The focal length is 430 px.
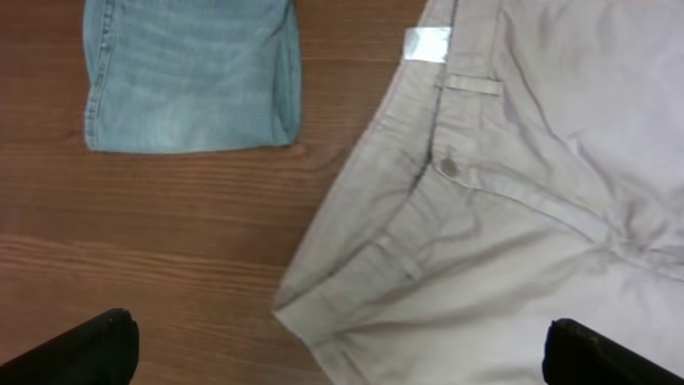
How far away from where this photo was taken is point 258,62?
39.5cm

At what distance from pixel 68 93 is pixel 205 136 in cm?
18.8

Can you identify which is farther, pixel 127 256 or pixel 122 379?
pixel 127 256

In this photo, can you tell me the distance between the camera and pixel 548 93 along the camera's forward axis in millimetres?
404

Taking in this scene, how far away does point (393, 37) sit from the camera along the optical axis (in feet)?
1.403

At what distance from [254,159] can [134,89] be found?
0.142m

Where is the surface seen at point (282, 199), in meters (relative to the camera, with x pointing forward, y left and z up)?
(0.433, 0.060, -0.006)

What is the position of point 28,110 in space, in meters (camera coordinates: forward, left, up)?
(0.479, 0.353, 0.093)

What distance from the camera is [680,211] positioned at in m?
0.383

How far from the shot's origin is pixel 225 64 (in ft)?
1.383

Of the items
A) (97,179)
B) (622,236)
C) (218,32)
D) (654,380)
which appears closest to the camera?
(654,380)

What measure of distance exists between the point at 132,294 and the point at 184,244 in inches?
3.02

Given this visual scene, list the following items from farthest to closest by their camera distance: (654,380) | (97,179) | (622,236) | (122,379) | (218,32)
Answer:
1. (97,179)
2. (218,32)
3. (622,236)
4. (122,379)
5. (654,380)

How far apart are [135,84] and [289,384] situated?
0.338 m

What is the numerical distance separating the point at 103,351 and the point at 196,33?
0.409 meters

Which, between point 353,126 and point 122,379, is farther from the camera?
point 353,126

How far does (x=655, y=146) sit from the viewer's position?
1.274 ft

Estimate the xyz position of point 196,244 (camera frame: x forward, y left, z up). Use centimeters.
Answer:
(44.2, 14.9, -5.3)

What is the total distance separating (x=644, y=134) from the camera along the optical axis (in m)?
0.390

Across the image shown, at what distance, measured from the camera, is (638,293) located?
384 mm

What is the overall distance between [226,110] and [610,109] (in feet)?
1.171

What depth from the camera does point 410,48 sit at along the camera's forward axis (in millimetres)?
425

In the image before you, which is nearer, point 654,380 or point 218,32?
point 654,380
